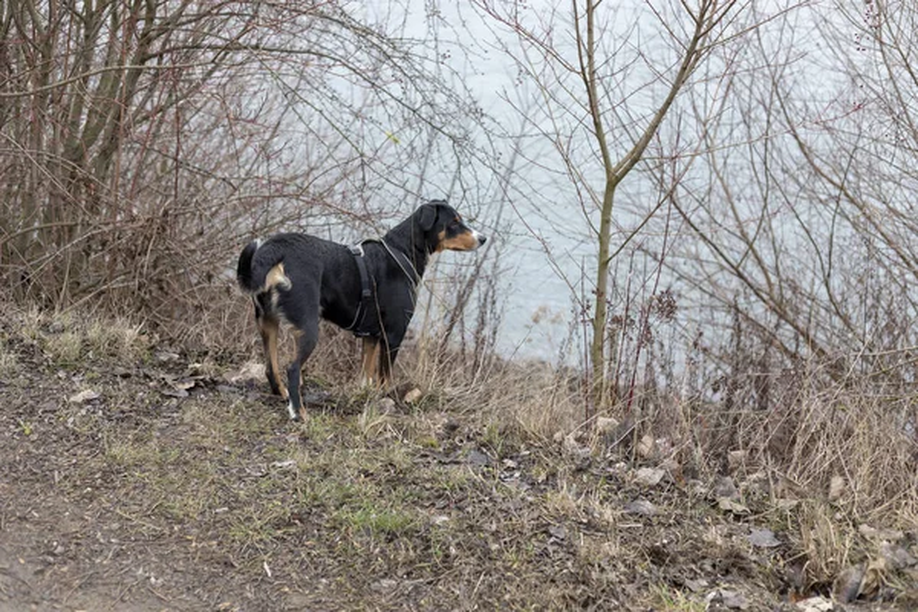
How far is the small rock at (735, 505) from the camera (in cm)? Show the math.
Endpoints: (716, 501), (749, 510)
Actual size ~ 16.0 cm
Size in the image = sqrt((749 - 716)**2 + (510 - 501)**2) = 34 px
Focal length ~ 870 px
Depth = focal length * actual size / size in the image = 870 * 16.0 / 34 = 409.4 cm
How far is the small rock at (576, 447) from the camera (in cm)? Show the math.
Endpoints: (564, 436), (590, 457)
Actual size ~ 17.7 cm
Size in the image = sqrt((590 - 564)**2 + (457 - 436)**2) = 33 px
Depth = focal length * actual size / size in the image = 870 * 17.7 / 33 = 466.6 cm
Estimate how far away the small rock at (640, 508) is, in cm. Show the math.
Endpoints: (626, 507), (658, 511)
Actual size ~ 14.9 cm
Size in the image = sqrt((658 - 626)**2 + (511 - 507)**2) = 32 px
Depth = focal length * actual size / size in the image = 870 * 14.9 / 32 = 405.1 cm
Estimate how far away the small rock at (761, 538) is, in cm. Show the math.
Endpoints: (748, 541), (779, 541)
Actual size ~ 13.7 cm
Size in the image = 779 - 748 = 31 px
Depth = focal length * actual size / size in the image = 870 * 13.7 / 31 = 384.5 cm
